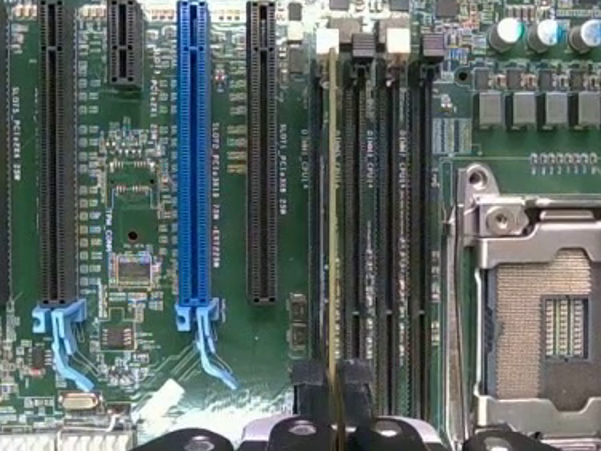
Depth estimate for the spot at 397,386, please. 8 inches
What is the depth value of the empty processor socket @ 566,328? 8 inches
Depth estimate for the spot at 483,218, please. 8 inches
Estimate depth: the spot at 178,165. 7 inches
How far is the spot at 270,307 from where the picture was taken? 8 inches
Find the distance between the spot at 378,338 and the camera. 8 inches
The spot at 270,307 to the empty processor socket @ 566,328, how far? 4 inches
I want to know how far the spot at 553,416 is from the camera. 8 inches
